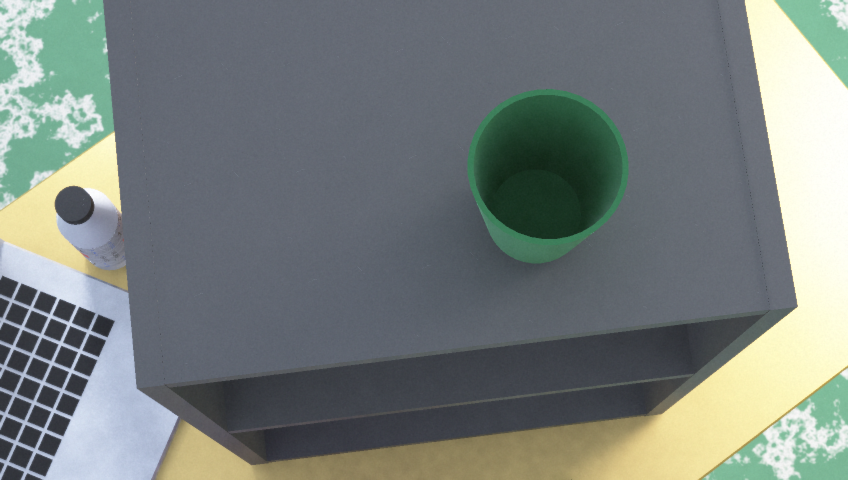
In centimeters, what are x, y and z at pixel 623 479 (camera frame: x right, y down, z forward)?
(17.6, 21.1, 144.0)

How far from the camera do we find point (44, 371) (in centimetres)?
145.2

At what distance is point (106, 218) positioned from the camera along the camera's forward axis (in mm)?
1369

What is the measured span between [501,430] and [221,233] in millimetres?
577

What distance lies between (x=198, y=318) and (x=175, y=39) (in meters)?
0.163

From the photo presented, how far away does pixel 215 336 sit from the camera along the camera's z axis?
2.959 ft

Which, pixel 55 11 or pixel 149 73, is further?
pixel 55 11

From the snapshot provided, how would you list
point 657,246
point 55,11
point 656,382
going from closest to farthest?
1. point 657,246
2. point 656,382
3. point 55,11

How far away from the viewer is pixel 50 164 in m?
2.471

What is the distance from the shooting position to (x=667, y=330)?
117.6cm

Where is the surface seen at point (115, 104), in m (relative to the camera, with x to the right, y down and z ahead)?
(-0.176, -0.077, 0.930)

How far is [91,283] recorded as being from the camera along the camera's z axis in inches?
57.83

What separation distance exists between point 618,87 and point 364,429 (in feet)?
1.932

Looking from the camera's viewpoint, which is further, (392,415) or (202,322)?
(392,415)

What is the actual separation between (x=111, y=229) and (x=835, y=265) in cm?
64.5

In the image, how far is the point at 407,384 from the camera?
1.169m

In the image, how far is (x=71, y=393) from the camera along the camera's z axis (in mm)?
1448
